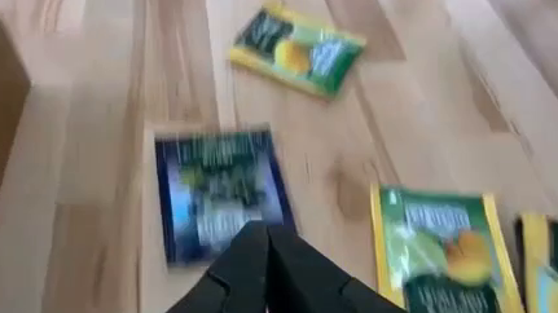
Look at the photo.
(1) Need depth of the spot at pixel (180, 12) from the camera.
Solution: Depth: 30.1 cm.
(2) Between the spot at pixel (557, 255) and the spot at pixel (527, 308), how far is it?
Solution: Somewhere around 3.1 cm.
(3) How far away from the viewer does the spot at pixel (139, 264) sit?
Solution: Roughly 19.0 cm from the viewpoint.
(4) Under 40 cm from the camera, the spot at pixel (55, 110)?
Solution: Yes
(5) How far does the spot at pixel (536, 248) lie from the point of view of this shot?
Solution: Close to 21.0 cm.
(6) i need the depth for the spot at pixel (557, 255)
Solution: Its depth is about 20.9 cm.
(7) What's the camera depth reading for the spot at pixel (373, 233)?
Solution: Roughly 21.4 cm from the viewpoint.
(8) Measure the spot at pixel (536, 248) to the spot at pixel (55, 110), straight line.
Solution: roughly 26.4 cm
